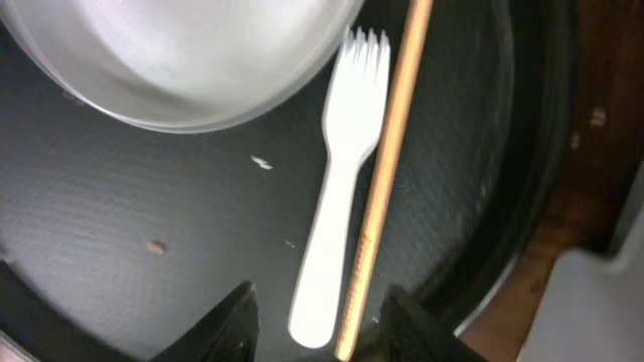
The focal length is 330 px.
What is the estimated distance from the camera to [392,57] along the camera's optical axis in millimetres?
159

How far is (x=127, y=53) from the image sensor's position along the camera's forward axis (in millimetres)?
176

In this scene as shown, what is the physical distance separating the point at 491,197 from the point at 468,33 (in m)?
0.081

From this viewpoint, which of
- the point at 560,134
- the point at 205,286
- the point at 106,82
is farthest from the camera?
the point at 205,286

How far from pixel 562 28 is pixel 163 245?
0.230 meters

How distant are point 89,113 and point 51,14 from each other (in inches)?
2.04

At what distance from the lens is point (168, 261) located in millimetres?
196

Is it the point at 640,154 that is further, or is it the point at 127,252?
the point at 127,252

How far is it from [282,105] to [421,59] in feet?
0.240

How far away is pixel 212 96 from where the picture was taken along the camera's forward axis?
0.169 meters

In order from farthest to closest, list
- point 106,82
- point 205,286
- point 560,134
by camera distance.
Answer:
point 205,286, point 106,82, point 560,134

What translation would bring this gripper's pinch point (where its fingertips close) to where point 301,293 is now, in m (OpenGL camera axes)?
(-0.010, -0.028, -0.087)

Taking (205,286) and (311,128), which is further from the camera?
(205,286)

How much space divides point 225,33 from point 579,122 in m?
0.180

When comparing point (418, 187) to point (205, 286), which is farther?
point (205, 286)

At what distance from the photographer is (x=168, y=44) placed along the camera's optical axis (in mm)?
174

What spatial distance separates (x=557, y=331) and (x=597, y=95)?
11.5 centimetres

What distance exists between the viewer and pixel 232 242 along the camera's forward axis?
0.617 feet

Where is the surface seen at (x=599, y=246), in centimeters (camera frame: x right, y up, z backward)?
(13.9, -3.3, -16.1)

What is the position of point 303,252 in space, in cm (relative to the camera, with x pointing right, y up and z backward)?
(-0.9, -4.1, -18.3)

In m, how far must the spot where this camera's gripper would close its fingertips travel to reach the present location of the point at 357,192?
0.085

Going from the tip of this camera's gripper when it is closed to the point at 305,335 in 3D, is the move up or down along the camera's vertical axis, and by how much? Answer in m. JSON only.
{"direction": "down", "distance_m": 0.054}

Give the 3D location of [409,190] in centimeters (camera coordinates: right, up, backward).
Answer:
(4.7, -0.6, -17.0)

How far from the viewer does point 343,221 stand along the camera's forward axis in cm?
17.3

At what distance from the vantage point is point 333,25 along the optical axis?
148 millimetres

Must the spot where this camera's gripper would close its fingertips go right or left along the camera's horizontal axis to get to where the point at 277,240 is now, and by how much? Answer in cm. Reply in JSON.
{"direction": "left", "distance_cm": 2.3}

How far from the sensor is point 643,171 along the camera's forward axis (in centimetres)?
15.1
